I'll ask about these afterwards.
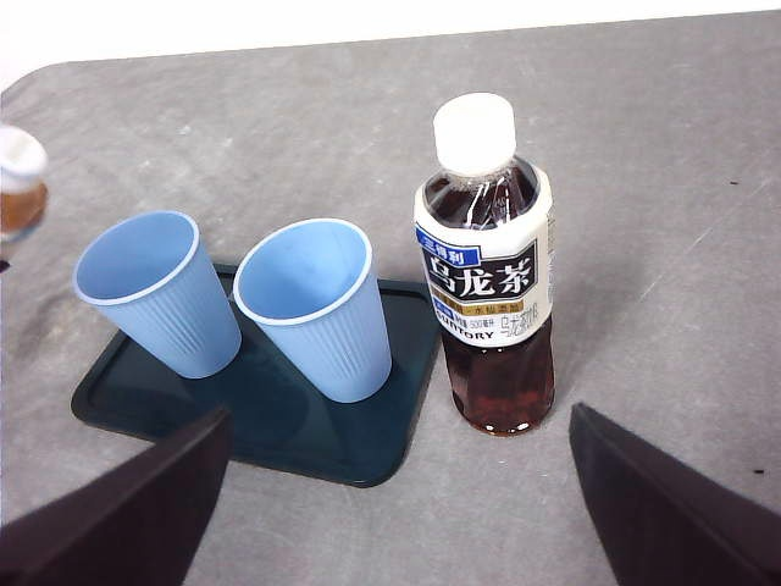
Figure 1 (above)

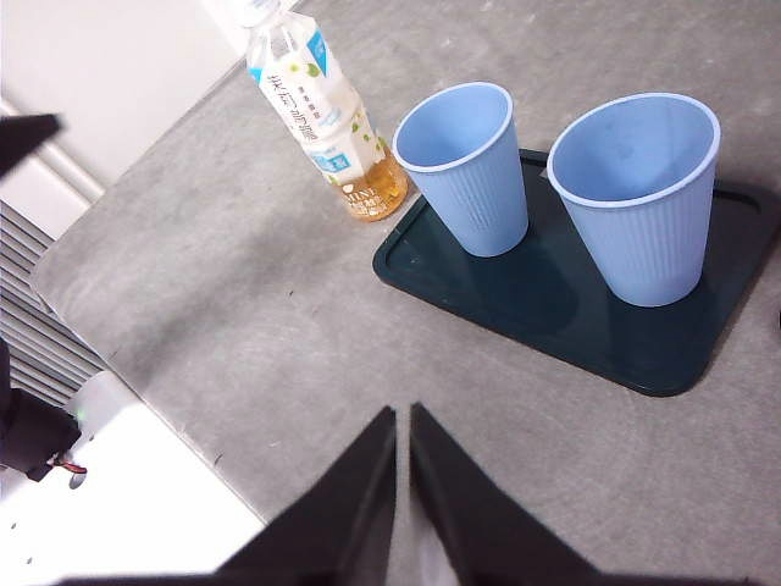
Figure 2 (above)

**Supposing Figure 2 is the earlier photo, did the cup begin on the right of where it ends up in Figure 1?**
yes

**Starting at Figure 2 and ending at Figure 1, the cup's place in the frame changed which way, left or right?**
left

